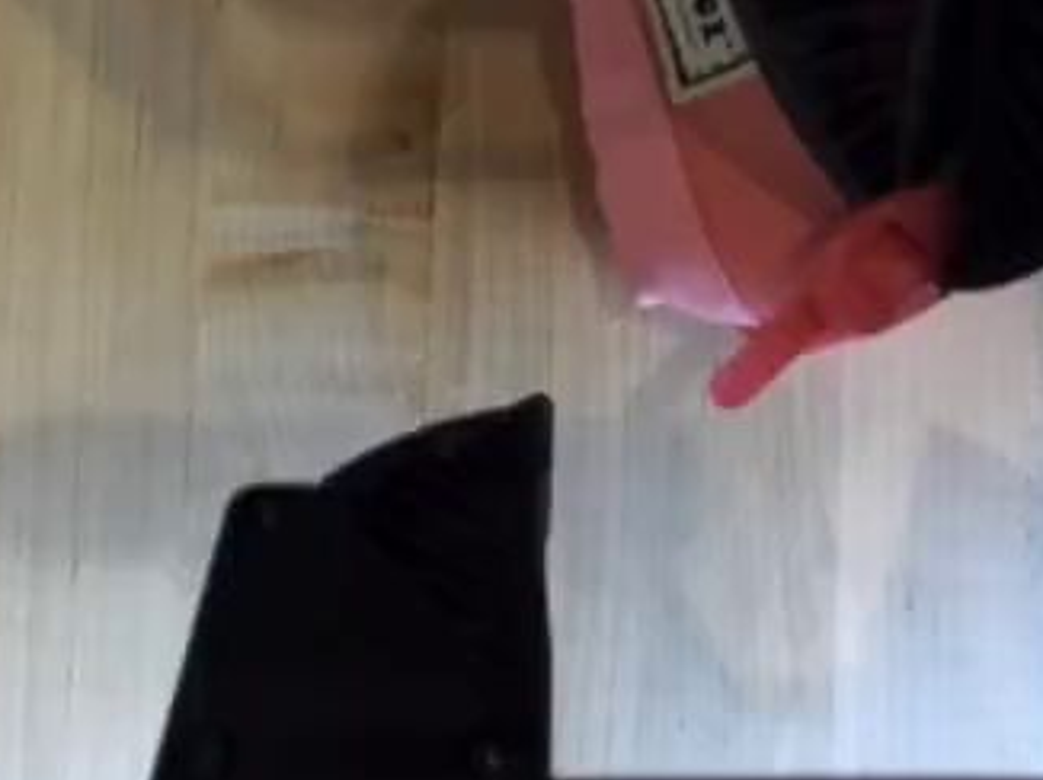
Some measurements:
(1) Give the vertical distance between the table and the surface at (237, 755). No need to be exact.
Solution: The surface at (237, 755) is 15 cm above the table.
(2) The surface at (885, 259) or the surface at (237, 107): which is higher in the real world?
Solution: Of the surface at (885, 259) and the surface at (237, 107), the surface at (885, 259) is higher.
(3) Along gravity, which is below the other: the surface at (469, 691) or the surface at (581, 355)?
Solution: Of the surface at (469, 691) and the surface at (581, 355), the surface at (581, 355) is lower.
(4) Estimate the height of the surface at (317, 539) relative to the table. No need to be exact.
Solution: Relative to the table, the height of the surface at (317, 539) is 13 cm.
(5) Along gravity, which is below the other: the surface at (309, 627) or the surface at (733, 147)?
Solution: The one that's lower is the surface at (733, 147).
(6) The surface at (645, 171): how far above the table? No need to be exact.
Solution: Relative to the table, the height of the surface at (645, 171) is 4 cm.
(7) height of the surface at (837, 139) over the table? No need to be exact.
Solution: Relative to the table, the height of the surface at (837, 139) is 7 cm.
